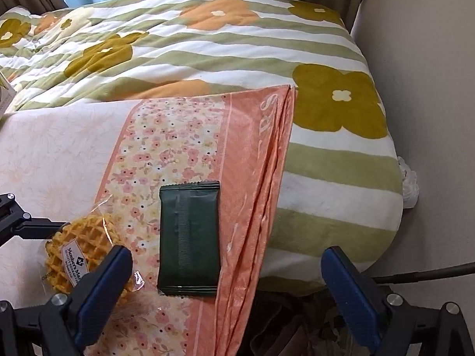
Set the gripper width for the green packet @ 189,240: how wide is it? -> around 1.9 in
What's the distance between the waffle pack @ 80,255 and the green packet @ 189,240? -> around 3.5 in
